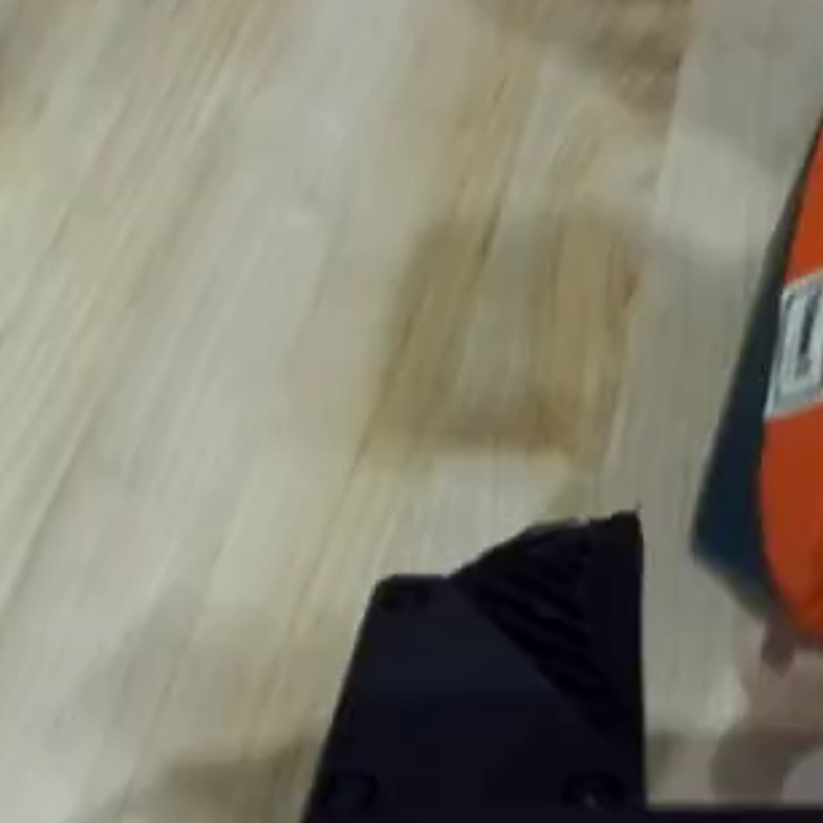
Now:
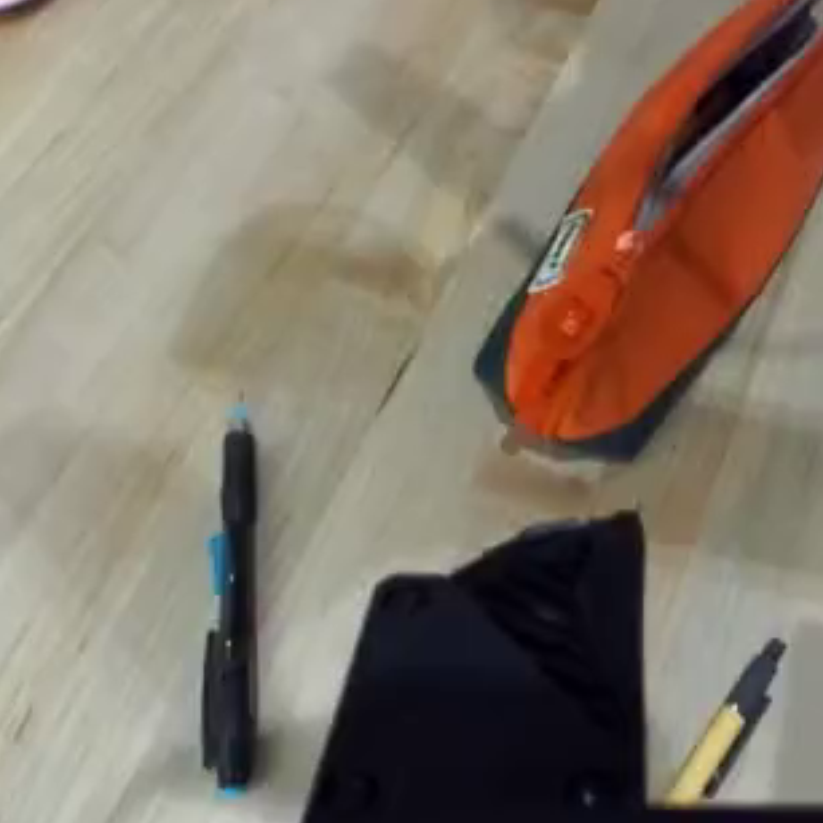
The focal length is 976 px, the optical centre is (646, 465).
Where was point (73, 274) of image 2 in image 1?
[61, 541]
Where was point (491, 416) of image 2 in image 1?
[736, 613]
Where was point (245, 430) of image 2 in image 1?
hidden
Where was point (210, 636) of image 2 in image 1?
out of view
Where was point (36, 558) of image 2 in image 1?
out of view
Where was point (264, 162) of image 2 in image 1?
[304, 303]
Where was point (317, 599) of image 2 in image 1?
out of view
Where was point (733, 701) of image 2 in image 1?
out of view
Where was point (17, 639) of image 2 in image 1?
out of view
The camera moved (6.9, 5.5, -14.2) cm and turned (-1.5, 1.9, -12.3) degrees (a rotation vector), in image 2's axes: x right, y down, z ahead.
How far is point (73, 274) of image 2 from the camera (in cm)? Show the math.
In image 1: (61, 541)
Lens distortion: small
Without the rotation = (61, 541) rotated by (1.5, -1.9, 12.3) degrees = (16, 384)
Disparity in y = 384 - 274 = 110 px
Pixels from centre = 384 - 465 = -81 px
Depth = (focal length * move down - pixels from centre * move ahead) / disparity = (976 * 5.5 - (-81) * (-14.2)) / 110 = (5368 - 1150.2) / 110 = 4217.8 / 110 = 38.3 cm
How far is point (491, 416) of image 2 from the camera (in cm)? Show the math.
In image 1: (736, 613)
Lens distortion: small
Without the rotation = (736, 613) rotated by (1.5, -1.9, 12.3) degrees = (673, 599)
Disparity in y = 599 - 416 = 183 px
Pixels from centre = 599 - 465 = 134 px
Depth = (focal length * move down - pixels from centre * move ahead) / disparity = (976 * 5.5 - 134 * (-14.2)) / 183 = (5368 - (-1902.8)) / 183 = 7270.8 / 183 = 39.7 cm
